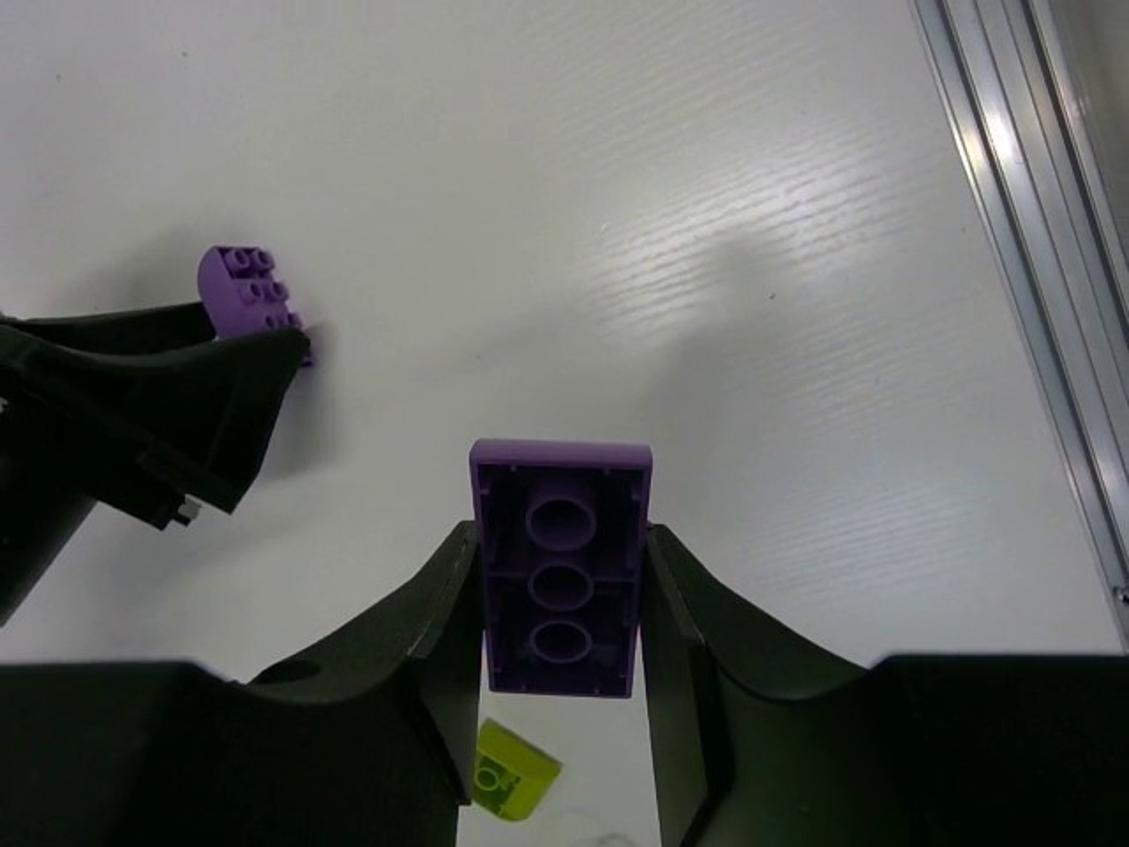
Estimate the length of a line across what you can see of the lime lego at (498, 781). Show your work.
True size ≈ 4.0 cm
Opposite edges: (483, 807), (524, 741)
Size in the image = √((524 − 483)² + (807 − 741)²) = 78 px
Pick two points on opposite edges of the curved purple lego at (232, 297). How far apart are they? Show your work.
True size ≈ 3.4 cm
Opposite edges: (206, 308), (276, 279)
Size in the image = √((276 − 206)² + (308 − 279)²) = 76 px
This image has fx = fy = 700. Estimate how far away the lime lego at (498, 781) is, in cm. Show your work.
Depth = focal length × true size ÷ size in the image = 700 × 4.0 ÷ 78 = 35.9 cm
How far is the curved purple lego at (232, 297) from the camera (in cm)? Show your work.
Depth = focal length × true size ÷ size in the image = 700 × 3.4 ÷ 76 = 31.3 cm
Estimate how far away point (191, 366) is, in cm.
26.1
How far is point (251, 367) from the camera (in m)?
0.287
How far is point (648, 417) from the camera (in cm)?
31.1
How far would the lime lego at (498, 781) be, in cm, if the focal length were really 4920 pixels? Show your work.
Depth = focal length × true size ÷ size in the image = 4920 × 4.0 ÷ 78 = 252.3 cm
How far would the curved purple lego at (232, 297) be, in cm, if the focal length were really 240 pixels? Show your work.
Depth = focal length × true size ÷ size in the image = 240 × 3.4 ÷ 76 = 10.7 cm
